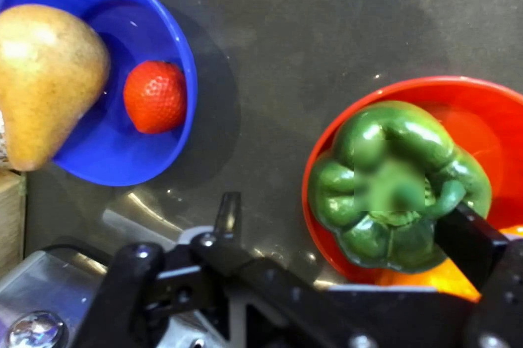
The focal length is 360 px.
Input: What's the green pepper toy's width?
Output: roughly 6.9 centimeters
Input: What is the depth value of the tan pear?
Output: roughly 20.0 centimeters
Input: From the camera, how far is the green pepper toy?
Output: roughly 16.1 centimeters
